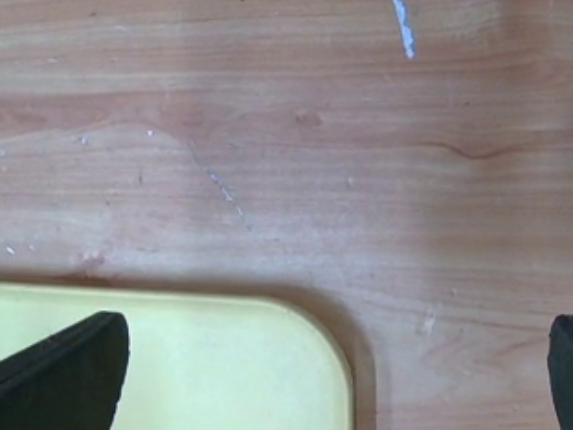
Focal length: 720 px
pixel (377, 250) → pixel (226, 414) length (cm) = 9
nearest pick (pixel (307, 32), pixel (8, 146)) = pixel (307, 32)
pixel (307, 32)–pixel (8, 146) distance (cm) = 13
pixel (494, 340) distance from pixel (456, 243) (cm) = 4
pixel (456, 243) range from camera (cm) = 24
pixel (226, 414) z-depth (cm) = 28
